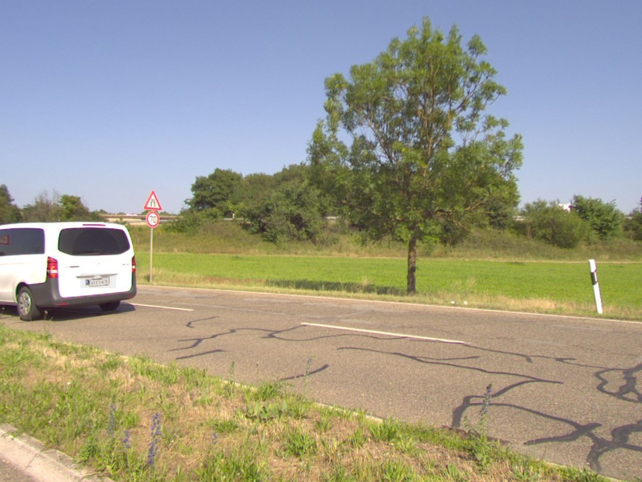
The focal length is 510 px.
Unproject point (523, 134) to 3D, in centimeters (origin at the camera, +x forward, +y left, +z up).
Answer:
(1288, -512, 261)

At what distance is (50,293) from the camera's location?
29.6ft

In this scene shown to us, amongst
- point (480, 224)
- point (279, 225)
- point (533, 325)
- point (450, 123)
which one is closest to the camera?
point (533, 325)

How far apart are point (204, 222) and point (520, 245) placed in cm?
3939

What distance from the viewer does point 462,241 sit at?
15.6 metres

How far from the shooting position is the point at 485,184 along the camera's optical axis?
44.9 feet

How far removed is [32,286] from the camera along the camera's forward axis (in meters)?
9.34

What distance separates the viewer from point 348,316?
381 inches

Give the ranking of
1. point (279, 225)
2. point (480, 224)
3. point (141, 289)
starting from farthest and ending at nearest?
point (279, 225) → point (480, 224) → point (141, 289)

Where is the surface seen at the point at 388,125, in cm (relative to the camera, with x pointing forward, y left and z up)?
(1660, -218, 367)

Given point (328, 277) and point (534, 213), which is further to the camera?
point (534, 213)

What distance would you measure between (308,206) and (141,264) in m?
50.3

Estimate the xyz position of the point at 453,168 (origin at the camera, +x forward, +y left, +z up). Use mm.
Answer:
(12887, -3351, 1783)

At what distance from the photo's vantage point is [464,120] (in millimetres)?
13634

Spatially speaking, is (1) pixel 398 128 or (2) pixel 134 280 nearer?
(2) pixel 134 280

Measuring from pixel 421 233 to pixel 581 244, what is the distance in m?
56.3

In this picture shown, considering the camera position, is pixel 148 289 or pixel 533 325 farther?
pixel 148 289

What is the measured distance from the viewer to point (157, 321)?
31.0 ft

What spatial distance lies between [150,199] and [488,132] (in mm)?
12263

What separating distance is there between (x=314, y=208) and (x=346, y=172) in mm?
47690

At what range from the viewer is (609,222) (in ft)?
214

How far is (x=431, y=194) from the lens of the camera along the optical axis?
13.7 m

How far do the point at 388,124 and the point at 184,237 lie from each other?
51.9 m
